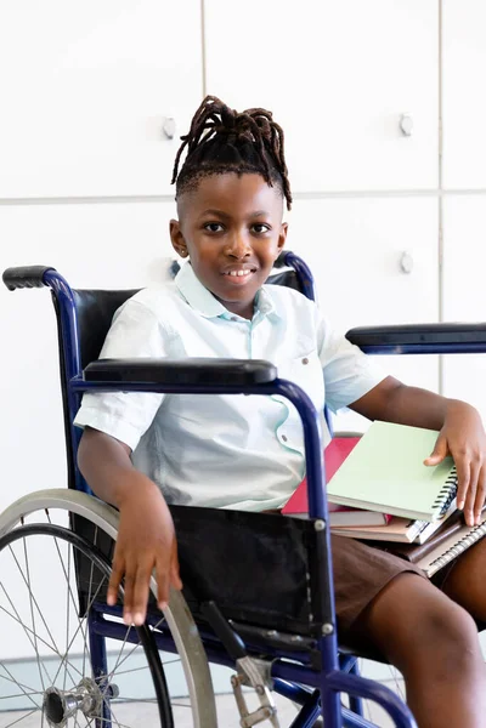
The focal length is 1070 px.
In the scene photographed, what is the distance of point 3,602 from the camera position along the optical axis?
2176 mm

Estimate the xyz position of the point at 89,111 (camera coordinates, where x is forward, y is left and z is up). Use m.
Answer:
(2.04, 0.29, 0.48)

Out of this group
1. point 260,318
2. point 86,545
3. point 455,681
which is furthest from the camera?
point 260,318

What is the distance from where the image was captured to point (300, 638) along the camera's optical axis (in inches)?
40.8

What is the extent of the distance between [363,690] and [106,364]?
412 millimetres

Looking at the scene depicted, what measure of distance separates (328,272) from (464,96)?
443 mm

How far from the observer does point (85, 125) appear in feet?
6.70

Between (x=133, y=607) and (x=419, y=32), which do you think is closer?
(x=133, y=607)

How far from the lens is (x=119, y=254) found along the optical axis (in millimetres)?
2062

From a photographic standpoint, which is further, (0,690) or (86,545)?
(0,690)

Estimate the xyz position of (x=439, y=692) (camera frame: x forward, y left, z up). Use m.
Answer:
(1.02, -0.19, -0.31)

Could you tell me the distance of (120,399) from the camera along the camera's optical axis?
1251 millimetres

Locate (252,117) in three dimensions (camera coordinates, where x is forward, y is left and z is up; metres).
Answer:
(1.46, -0.01, 0.34)

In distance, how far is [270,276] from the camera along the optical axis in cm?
161

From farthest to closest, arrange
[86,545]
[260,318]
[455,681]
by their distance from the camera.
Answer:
[260,318] → [86,545] → [455,681]

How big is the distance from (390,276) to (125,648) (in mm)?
942

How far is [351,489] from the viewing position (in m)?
1.17

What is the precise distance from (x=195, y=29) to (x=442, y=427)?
3.59ft

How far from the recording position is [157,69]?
205cm

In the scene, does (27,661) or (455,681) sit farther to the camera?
(27,661)

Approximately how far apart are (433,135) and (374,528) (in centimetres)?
116

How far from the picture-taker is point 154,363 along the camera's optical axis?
3.49ft

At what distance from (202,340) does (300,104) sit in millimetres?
868
